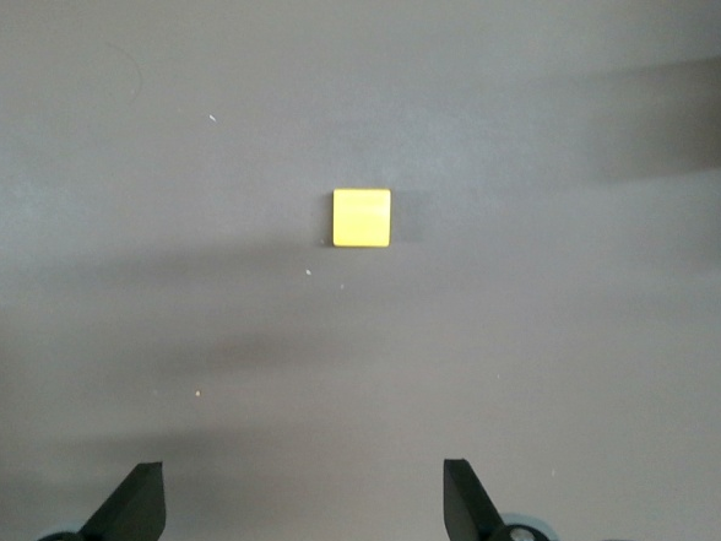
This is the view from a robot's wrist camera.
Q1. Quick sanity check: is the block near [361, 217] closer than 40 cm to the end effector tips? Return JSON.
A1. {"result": true}

